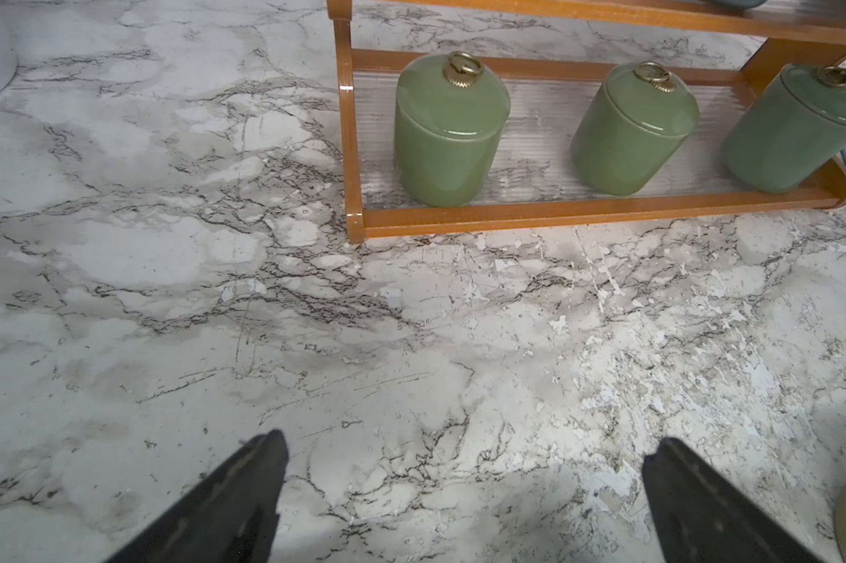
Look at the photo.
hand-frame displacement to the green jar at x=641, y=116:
12.7 cm to the right / 3.4 cm up / 21.6 cm forward
